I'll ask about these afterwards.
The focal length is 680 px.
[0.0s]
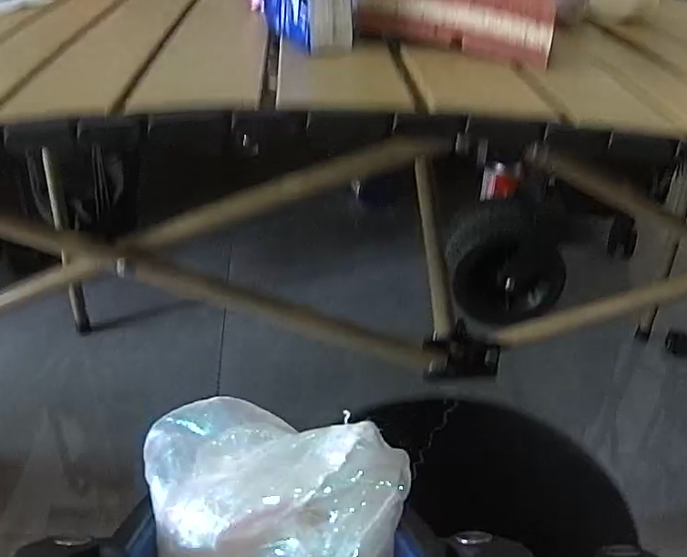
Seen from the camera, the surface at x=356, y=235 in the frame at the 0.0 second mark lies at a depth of 46 inches.
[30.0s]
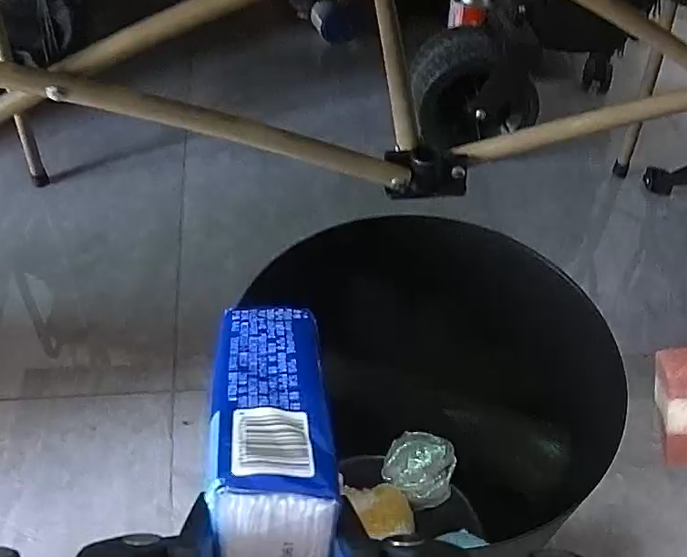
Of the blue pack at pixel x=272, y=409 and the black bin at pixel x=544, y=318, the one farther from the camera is the black bin.
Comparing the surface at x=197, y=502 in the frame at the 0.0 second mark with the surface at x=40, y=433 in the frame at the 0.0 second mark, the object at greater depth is the surface at x=40, y=433 in the frame at the 0.0 second mark.
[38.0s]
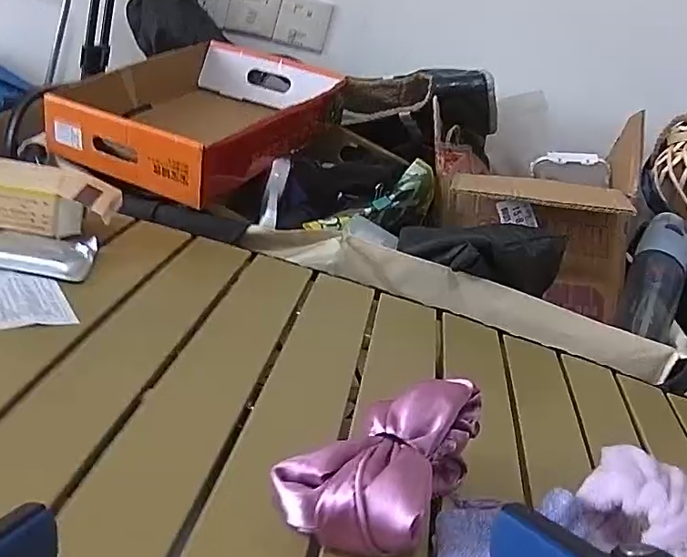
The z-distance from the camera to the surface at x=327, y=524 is 12 inches.
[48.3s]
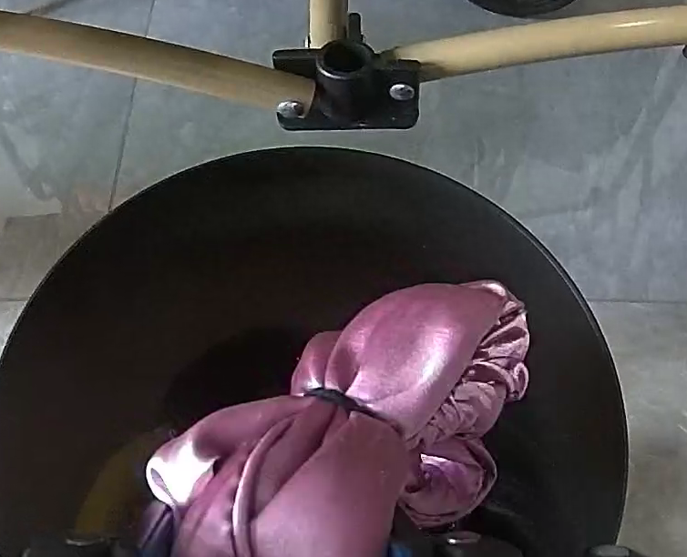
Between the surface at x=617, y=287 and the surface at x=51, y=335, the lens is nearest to the surface at x=51, y=335.
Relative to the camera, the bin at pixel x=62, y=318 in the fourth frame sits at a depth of 9 inches.
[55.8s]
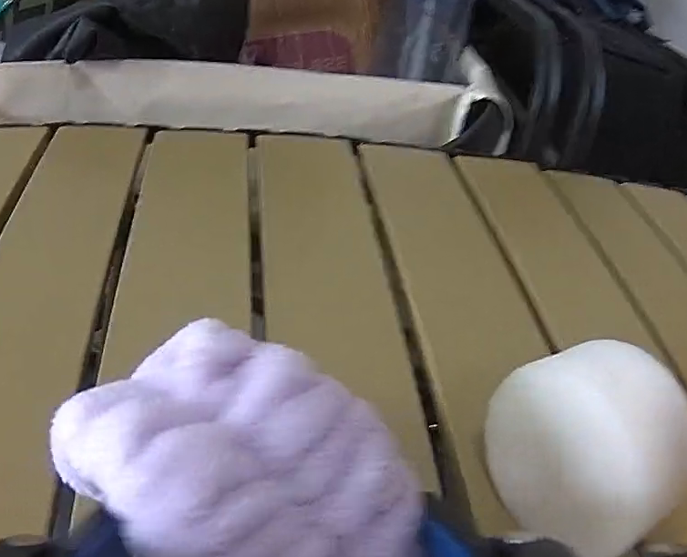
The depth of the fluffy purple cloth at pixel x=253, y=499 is 5 inches.
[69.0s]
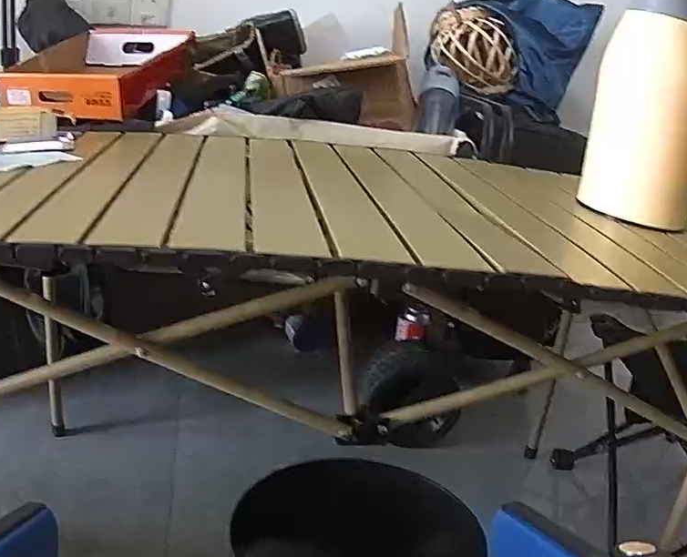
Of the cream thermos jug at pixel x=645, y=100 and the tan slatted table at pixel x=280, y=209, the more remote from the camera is the cream thermos jug.
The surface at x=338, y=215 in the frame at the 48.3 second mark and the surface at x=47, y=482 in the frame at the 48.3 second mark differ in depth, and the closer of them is the surface at x=47, y=482 in the frame at the 48.3 second mark.
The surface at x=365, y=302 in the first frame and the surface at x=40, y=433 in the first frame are 20 inches apart.
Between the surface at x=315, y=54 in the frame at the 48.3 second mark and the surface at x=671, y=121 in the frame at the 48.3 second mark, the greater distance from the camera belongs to the surface at x=671, y=121 in the frame at the 48.3 second mark.
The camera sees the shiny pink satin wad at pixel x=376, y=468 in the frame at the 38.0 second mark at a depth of 12 inches.
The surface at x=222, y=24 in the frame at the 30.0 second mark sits 48 inches from the camera.
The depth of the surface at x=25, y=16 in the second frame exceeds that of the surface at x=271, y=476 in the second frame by 24 inches.
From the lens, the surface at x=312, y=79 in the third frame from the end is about 9 inches away.
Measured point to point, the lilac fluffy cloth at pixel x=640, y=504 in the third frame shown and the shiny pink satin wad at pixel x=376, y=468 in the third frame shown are 6 inches apart.
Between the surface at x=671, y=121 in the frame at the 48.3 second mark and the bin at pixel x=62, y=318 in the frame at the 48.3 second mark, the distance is 25 inches.
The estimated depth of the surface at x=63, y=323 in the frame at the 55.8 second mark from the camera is 10 inches.
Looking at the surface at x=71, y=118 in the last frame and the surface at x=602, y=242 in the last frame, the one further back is the surface at x=71, y=118 in the last frame.
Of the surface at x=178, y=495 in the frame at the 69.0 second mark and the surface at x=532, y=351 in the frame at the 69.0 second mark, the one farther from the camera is the surface at x=178, y=495 in the frame at the 69.0 second mark.
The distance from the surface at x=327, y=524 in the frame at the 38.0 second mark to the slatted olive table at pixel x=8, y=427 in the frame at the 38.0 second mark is 7 inches.
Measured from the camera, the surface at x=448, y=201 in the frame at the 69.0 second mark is 28 inches away.
